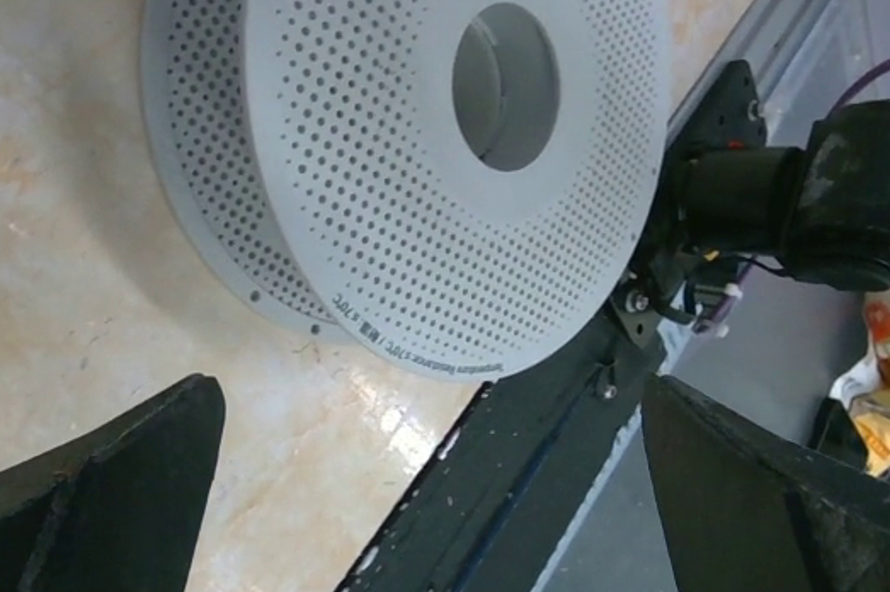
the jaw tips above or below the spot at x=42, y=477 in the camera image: above
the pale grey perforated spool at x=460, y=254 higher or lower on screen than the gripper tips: higher
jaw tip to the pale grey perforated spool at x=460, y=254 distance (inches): 3.7
